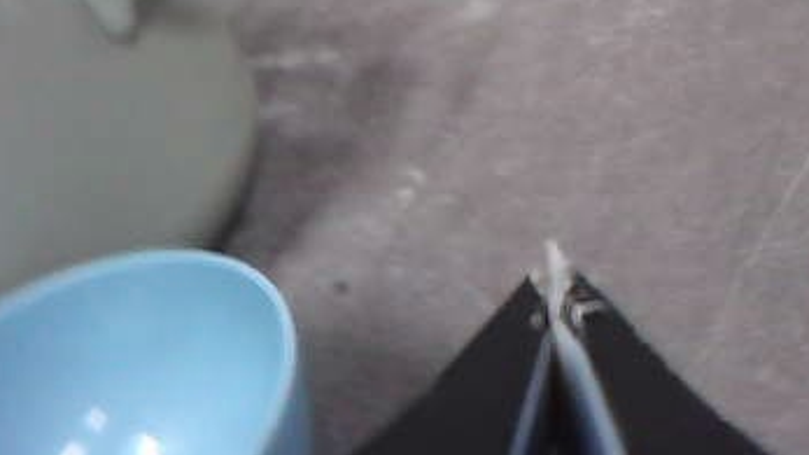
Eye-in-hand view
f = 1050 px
1. Tell me how far the end effector's fingertips are from the plate at (50, 416).
22 centimeters
2. Tell me how far the end effector's fingertips are from the steamer at (1, 75).
22 centimeters
